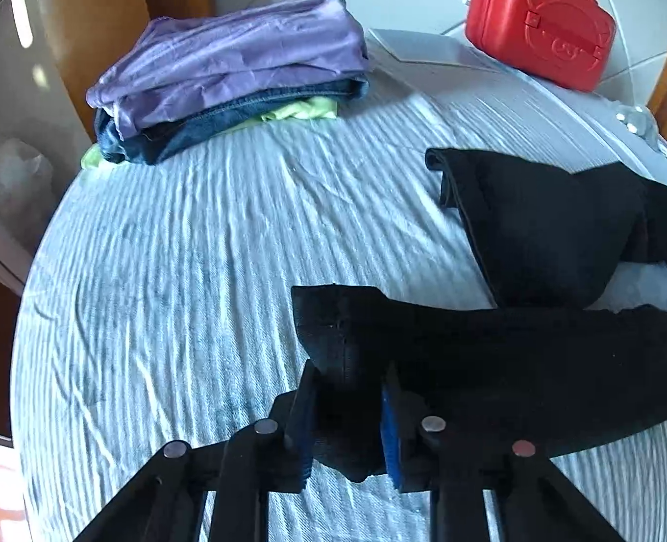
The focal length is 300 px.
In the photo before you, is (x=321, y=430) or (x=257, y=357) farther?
(x=257, y=357)

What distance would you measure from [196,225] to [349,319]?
13.4 cm

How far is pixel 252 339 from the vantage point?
0.478ft

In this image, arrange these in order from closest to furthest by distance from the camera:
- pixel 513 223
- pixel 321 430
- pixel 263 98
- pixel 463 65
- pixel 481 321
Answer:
pixel 321 430, pixel 481 321, pixel 513 223, pixel 263 98, pixel 463 65

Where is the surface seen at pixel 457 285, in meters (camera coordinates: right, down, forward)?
(0.069, 0.008, 0.157)

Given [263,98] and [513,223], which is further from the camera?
[263,98]

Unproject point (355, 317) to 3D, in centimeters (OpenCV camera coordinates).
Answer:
(0.8, 1.7, 11.1)

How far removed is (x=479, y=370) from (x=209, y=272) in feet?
0.503

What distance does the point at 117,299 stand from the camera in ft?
0.523

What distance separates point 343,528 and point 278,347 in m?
0.093

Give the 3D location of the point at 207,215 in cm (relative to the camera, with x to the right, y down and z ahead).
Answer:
(-8.5, -3.8, 19.1)

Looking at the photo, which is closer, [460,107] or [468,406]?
[468,406]

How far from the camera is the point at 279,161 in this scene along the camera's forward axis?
0.216 metres

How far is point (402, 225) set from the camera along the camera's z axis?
180 millimetres

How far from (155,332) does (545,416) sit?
0.689ft

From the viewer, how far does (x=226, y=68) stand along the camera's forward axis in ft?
0.656

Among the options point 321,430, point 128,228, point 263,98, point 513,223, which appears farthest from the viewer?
point 263,98

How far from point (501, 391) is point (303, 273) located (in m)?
0.118

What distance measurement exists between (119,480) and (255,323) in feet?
0.404

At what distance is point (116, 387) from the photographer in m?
0.130

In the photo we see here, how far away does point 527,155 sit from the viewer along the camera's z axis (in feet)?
0.755

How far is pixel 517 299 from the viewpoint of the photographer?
145 millimetres

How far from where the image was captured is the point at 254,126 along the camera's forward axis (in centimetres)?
24.9
